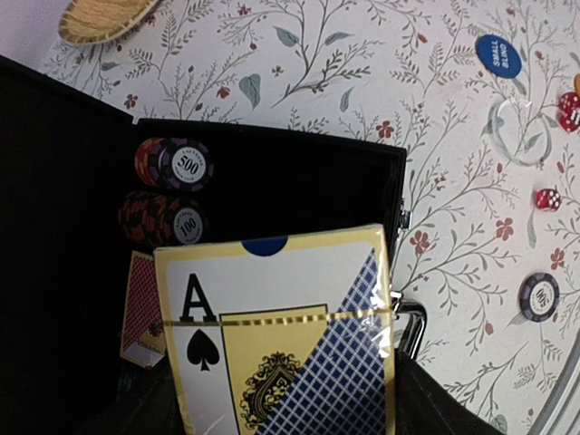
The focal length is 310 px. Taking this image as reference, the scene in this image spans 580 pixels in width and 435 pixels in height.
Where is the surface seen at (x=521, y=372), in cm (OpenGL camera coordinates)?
(19.3, -13.2, -18.0)

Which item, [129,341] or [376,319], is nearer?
[376,319]

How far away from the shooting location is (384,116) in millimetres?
224

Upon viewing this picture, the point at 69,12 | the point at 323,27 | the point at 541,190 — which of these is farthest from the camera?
the point at 69,12

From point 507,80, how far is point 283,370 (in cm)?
28.9

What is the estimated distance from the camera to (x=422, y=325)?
0.634 ft

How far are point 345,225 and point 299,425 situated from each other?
0.446ft

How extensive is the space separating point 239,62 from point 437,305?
257mm

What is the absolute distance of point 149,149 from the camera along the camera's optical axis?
0.211m

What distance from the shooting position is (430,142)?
0.216 metres

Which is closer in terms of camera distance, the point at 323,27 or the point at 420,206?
the point at 420,206

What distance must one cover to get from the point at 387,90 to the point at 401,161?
0.257 feet

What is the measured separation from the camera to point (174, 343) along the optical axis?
0.260ft

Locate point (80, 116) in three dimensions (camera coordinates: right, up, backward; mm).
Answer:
(-153, 72, -186)

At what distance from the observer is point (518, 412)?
17.4cm

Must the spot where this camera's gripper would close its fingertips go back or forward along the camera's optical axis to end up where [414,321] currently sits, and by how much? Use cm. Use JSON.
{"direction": "forward", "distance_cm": 10.6}

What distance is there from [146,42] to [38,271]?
0.816 feet

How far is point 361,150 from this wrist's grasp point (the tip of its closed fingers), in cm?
14.5

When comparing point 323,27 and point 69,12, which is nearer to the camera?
point 323,27

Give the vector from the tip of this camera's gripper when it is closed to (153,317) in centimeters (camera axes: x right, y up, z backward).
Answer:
(-9.9, -2.5, -11.1)

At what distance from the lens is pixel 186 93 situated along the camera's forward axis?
0.254 metres

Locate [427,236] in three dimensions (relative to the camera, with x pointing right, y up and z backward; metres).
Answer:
(0.102, -0.017, -0.209)

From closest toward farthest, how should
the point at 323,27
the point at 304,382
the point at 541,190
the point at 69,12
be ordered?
the point at 304,382, the point at 541,190, the point at 323,27, the point at 69,12

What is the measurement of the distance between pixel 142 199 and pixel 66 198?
62mm

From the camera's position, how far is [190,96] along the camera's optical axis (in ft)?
0.829

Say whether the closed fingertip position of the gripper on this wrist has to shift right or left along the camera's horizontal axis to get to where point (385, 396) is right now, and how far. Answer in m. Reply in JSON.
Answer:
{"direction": "right", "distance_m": 0.029}

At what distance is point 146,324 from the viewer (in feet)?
0.674
